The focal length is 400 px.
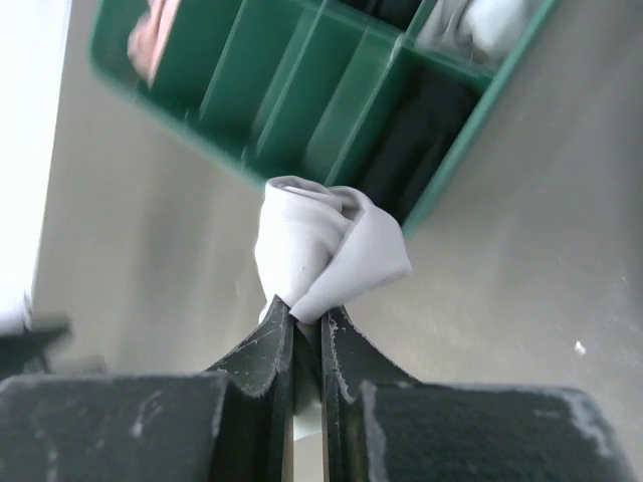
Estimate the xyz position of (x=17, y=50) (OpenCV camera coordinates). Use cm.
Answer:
(-37.0, -23.6, 47.4)

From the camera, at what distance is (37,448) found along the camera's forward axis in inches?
1.17

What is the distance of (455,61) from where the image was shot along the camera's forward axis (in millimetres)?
214

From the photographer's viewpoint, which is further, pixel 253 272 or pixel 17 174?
pixel 17 174

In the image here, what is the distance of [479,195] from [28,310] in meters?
0.585

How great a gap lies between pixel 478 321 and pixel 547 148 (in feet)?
0.413

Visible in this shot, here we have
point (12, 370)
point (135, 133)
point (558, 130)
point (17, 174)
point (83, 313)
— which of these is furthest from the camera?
point (17, 174)

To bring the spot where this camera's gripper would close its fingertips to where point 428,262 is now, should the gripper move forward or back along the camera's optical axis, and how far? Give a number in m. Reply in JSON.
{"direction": "forward", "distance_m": 0.144}

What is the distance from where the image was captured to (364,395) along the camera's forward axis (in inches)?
1.31

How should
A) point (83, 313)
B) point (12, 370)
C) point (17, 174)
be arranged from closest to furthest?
point (12, 370) → point (83, 313) → point (17, 174)

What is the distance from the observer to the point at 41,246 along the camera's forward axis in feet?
1.654

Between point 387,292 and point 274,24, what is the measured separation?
22.4 centimetres

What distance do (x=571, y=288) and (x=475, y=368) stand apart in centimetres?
8.5

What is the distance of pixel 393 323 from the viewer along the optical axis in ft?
1.013

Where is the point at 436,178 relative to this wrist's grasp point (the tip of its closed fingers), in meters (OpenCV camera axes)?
(0.063, -0.055, 0.055)

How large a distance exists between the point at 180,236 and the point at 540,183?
1.052 ft

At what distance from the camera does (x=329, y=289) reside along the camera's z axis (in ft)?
0.373

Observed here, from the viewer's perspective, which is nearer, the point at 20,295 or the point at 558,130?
the point at 558,130

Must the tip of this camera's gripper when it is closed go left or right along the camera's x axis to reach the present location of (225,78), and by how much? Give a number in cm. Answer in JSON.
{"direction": "left", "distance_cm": 6.8}

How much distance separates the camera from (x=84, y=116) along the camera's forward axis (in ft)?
1.469

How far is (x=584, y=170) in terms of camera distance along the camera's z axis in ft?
0.805

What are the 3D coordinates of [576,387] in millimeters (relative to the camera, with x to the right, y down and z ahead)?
(169, 95, 257)

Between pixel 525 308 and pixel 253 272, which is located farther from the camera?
pixel 253 272

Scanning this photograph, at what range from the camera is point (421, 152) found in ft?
0.821

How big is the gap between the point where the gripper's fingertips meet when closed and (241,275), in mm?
230

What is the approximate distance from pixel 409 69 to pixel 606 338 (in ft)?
0.691

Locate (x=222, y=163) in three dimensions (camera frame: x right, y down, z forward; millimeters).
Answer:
(-67, -55, 267)
